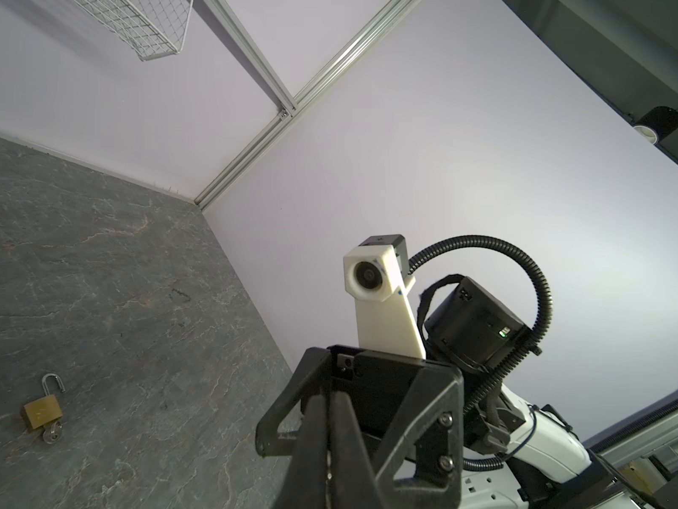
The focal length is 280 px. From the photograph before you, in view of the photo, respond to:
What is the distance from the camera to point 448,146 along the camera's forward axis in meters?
0.738

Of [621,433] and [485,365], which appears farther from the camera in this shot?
[621,433]

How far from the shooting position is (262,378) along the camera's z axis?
1.962 ft

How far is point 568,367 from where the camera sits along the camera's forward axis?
657 mm

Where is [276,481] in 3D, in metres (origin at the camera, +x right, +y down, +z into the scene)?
(-0.105, 0.350, 0.472)

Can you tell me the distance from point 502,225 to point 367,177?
34.5cm

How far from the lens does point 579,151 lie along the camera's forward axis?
2.226 feet

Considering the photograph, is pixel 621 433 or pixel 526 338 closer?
pixel 526 338

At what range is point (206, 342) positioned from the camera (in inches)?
20.64

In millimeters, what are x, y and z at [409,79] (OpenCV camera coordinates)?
(184, -436, 769)

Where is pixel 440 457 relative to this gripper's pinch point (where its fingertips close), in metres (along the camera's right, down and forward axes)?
(0.060, 0.052, 0.064)

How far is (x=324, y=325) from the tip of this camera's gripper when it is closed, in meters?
0.682

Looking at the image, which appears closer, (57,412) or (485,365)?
(485,365)

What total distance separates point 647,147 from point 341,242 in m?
0.694

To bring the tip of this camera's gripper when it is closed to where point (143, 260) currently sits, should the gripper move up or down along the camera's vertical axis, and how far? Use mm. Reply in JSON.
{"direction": "up", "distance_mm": 40}

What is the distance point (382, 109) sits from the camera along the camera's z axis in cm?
77.9

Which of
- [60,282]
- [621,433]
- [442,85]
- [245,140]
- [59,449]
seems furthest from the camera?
[245,140]

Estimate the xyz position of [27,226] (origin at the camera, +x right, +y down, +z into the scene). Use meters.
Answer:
(-0.432, -0.037, 0.368)

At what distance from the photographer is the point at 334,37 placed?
2.420 ft

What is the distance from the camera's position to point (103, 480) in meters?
0.285

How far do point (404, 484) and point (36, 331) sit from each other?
416 mm

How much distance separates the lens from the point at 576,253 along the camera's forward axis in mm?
667

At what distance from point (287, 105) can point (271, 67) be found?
0.131 metres

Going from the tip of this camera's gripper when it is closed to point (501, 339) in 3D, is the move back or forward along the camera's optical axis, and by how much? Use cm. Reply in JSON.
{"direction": "forward", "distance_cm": 14.1}

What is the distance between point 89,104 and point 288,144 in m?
0.457

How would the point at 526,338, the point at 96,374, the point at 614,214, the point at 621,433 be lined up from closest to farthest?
the point at 526,338 < the point at 96,374 < the point at 621,433 < the point at 614,214

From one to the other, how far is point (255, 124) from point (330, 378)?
2.520 feet
